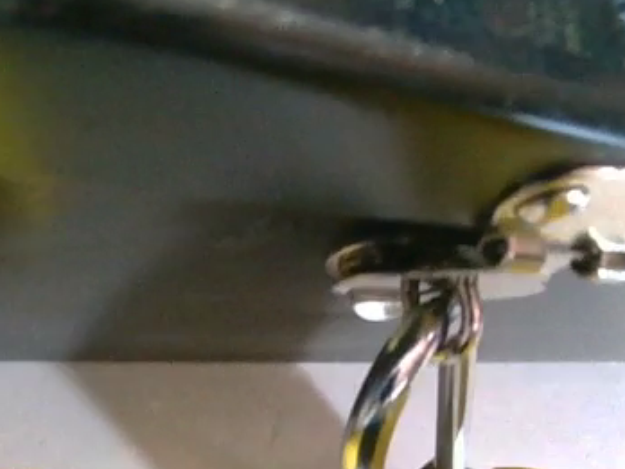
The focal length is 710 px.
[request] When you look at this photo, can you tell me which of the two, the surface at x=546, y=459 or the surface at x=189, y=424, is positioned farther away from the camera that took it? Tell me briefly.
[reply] The surface at x=546, y=459 sits farther back.
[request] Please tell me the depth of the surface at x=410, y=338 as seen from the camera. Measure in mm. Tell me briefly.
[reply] Looks like 66 millimeters.
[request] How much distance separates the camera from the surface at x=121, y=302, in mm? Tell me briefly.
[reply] Depth: 75 millimeters.
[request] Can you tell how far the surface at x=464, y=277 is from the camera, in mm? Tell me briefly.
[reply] Looks like 64 millimeters.
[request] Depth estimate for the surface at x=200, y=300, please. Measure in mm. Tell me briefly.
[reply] It's roughly 76 millimeters from the lens.
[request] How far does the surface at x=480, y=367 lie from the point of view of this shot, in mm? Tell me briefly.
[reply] Roughly 148 millimeters.
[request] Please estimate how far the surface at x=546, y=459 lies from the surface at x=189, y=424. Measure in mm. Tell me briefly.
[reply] Around 79 millimeters, point to point.
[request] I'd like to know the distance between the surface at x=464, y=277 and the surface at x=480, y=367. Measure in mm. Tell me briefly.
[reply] roughly 89 millimeters
